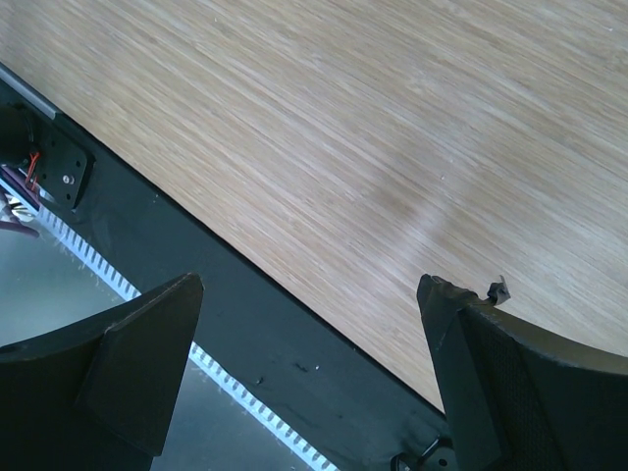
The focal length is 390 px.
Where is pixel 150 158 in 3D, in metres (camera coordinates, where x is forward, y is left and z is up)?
(0.362, 0.156, 0.073)

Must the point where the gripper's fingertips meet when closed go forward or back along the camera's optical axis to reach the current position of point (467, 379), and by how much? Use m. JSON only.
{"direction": "back", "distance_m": 0.045}

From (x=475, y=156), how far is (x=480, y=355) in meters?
0.188

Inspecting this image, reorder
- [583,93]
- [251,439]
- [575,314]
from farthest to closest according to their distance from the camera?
1. [251,439]
2. [575,314]
3. [583,93]

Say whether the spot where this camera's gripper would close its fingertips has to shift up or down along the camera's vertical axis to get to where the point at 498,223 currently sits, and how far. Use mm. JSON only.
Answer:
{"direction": "up", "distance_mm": 26}

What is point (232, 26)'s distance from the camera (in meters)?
0.304

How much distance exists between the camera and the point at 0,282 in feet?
1.613

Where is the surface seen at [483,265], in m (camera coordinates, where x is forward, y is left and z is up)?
(0.264, -0.116, -0.021)

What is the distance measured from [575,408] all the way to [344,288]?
0.815ft

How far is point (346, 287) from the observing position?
1.009 feet

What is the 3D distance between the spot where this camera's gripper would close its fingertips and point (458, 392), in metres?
0.065

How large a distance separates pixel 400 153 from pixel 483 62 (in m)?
0.076

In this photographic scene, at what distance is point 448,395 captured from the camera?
118 millimetres

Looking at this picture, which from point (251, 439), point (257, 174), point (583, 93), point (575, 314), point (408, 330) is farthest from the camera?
point (251, 439)

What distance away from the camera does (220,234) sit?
347 millimetres

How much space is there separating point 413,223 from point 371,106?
3.50 inches

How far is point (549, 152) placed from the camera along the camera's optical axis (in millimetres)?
236

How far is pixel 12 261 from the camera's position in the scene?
476 millimetres

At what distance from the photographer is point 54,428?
0.068m

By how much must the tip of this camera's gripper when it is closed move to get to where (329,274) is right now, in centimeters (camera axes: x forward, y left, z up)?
(16.2, -1.4, -1.4)

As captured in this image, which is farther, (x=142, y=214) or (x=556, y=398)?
(x=142, y=214)

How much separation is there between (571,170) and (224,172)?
0.842ft

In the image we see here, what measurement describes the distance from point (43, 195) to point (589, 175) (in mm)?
510

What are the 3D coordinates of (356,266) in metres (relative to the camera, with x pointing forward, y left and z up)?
(0.301, -0.032, -0.024)

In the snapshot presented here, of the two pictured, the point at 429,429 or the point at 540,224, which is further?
the point at 429,429

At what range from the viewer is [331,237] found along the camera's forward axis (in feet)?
1.001

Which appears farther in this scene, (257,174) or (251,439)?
(251,439)
